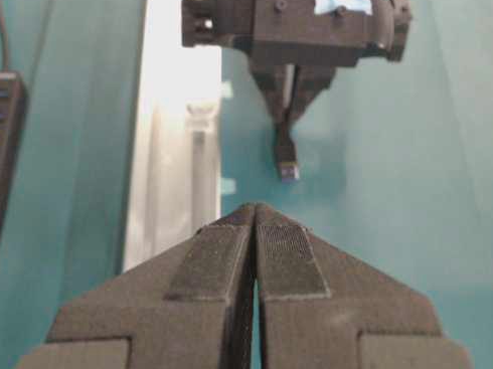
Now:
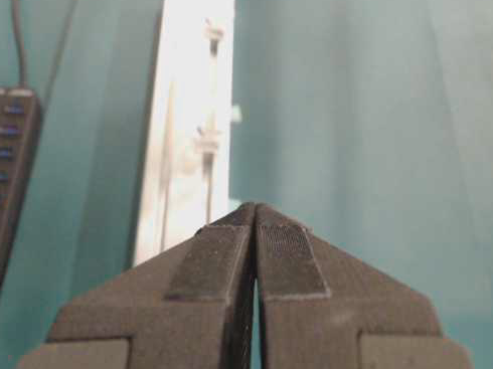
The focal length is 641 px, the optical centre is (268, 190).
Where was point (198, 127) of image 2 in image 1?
[188, 105]
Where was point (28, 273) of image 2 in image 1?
[18, 263]
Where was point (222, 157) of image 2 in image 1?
[213, 135]
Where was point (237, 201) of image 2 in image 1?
[230, 181]
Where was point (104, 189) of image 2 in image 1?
[93, 173]
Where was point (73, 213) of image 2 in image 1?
[62, 199]
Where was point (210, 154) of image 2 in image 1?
[201, 133]
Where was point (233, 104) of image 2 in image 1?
[224, 80]
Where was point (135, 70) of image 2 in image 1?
[121, 49]
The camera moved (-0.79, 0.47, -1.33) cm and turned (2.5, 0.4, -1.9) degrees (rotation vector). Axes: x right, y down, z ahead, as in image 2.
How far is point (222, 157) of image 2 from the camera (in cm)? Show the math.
In image 1: (213, 135)
Lens distortion: small
Without the rotation = (213, 135) rotated by (-2.5, -0.4, 1.9) degrees = (210, 161)
Shift in x = 210 − 222 = -12 px
Pixels from centre = 210 − 268 = -58 px
Depth = (focal length × move right − pixels from centre × move ahead) ÷ shift = (641 × (-0.79) − (-58) × (-1.33)) ÷ (-12) = (-506.39 − 77.14) ÷ (-12) = -583.53 ÷ (-12) = 48.6 cm
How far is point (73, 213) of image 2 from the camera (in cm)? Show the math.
In image 1: (62, 199)
Lens distortion: small
Without the rotation = (62, 199) rotated by (-2.5, -0.4, 1.9) degrees = (56, 220)
Shift in x = 56 − 73 = -17 px
Pixels from centre = 56 − 268 = -212 px
Depth = (focal length × move right − pixels from centre × move ahead) ÷ shift = (641 × (-0.79) − (-212) × (-1.33)) ÷ (-17) = (-506.39 − 281.96) ÷ (-17) = -788.35 ÷ (-17) = 46.4 cm
